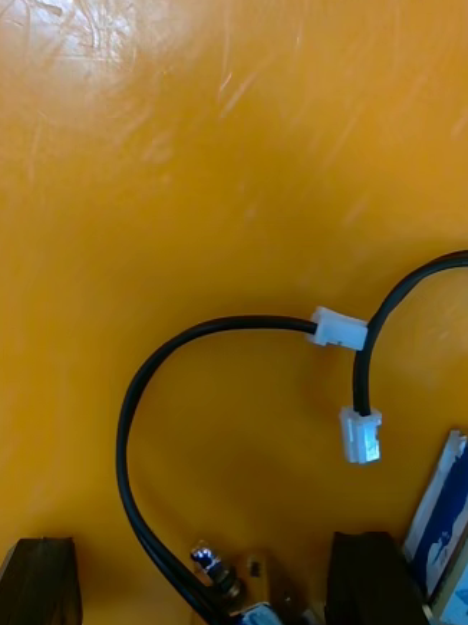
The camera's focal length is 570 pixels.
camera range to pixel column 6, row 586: 86 millimetres.
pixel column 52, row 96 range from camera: 80 millimetres.
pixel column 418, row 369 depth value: 96 millimetres.
